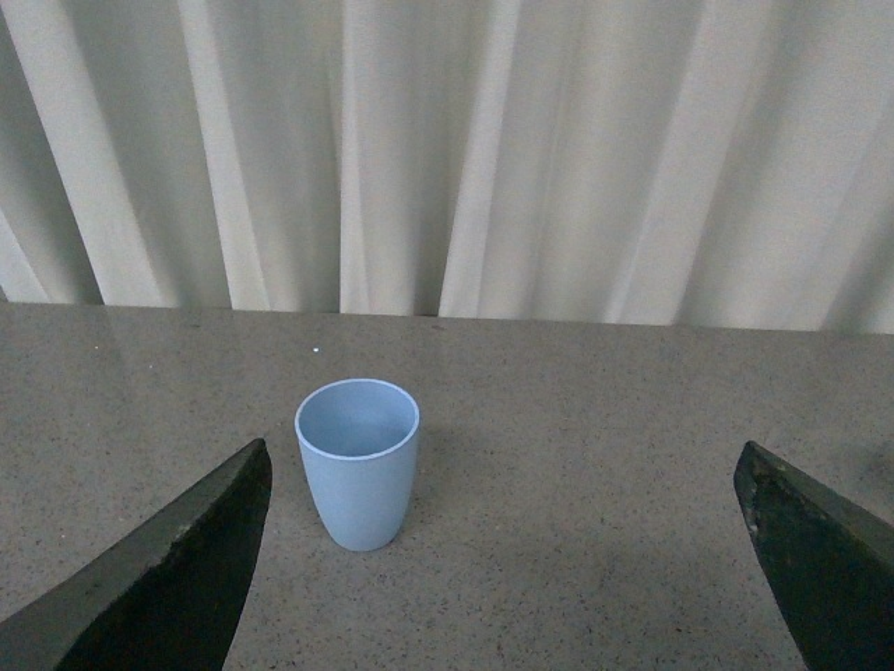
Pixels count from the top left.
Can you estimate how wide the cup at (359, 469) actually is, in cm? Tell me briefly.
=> Side to side, the width of the cup at (359, 469) is about 7 cm.
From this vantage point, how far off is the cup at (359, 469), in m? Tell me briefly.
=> Measured from the camera, the cup at (359, 469) is 0.33 m away.
